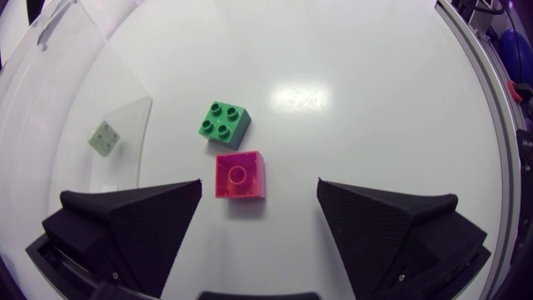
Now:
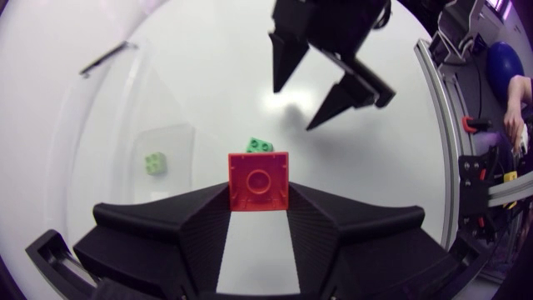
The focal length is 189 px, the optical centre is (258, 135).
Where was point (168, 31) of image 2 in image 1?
[153, 13]
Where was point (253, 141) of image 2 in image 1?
[215, 106]
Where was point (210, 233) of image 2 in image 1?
on the gripper
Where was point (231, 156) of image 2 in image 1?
moved
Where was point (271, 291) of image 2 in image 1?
out of view
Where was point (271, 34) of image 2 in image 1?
out of view
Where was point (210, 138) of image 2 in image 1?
[166, 113]
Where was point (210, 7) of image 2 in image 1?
out of view
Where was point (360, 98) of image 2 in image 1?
moved
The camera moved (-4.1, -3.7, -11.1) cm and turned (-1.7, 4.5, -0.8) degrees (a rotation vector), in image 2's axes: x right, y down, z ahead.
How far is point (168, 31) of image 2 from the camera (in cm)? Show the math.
In image 1: (153, 13)
Lens distortion: too large to triangulate
Depth by eye: about 44.8 cm
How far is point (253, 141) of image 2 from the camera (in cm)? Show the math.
In image 1: (215, 106)
Lens distortion: small
With the camera's turn undone = (215, 106) rotated by (1.7, -4.5, 0.8) degrees = (199, 99)
Disparity in x = 199 - 253 = -54 px
Pixels from centre = 199 - 258 = -59 px
Depth = (focal length * move right - pixels from centre * move ahead) / disparity = (189 * (-4.1) - (-59) * (-11.1)) / (-54) = (-774.9 - 654.9) / (-54) = -1429.8 / (-54) = 26.5 cm
